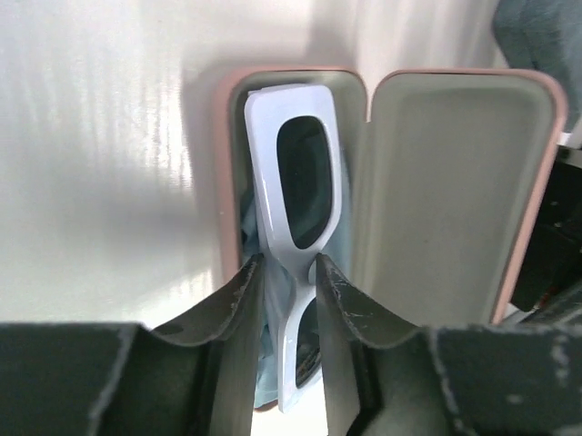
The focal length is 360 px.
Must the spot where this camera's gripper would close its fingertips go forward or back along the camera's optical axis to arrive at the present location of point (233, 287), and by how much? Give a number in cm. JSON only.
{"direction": "back", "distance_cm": 4.4}

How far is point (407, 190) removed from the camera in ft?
0.506

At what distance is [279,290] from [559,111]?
0.366 feet

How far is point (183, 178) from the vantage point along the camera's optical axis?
5.03 inches

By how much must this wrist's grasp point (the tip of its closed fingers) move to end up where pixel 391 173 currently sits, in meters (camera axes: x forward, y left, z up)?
(0.010, -0.045, 0.039)

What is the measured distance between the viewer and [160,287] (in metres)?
0.136

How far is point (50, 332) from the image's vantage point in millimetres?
34

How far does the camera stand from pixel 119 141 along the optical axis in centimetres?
11.1

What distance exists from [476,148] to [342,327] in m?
0.090

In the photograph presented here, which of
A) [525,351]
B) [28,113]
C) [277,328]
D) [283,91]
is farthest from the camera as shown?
[277,328]

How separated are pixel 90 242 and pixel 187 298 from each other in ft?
0.147

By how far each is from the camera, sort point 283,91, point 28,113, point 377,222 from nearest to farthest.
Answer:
point 28,113 → point 283,91 → point 377,222

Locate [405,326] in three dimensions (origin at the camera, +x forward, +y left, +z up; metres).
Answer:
(0.077, -0.024, -0.023)

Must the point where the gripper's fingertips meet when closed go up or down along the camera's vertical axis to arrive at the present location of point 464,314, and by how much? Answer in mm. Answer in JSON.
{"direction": "down", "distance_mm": 21}

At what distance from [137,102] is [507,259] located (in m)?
0.138

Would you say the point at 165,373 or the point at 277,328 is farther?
the point at 277,328

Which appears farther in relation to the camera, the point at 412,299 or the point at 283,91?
the point at 412,299

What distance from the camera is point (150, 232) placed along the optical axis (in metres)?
0.126

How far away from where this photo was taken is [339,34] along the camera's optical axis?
0.151 metres

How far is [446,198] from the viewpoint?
141 millimetres

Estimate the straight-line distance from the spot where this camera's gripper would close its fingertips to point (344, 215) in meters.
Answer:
0.034

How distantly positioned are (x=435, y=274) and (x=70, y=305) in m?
0.139

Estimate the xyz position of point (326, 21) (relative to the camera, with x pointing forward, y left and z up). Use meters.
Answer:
(0.145, -0.013, 0.082)

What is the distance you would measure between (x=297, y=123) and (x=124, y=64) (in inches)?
2.28

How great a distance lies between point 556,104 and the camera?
0.108m

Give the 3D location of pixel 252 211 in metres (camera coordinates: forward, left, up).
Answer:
(0.136, 0.016, 0.004)

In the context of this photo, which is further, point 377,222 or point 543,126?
point 377,222
